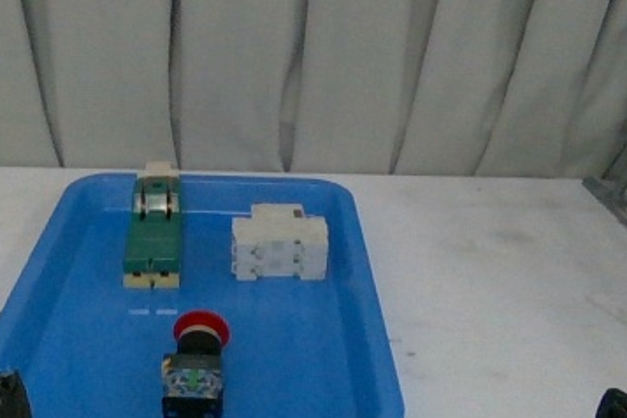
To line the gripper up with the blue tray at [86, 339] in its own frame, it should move 117 mm to the left and 250 mm down.
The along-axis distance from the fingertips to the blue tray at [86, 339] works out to 325 mm.
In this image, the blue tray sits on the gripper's left.
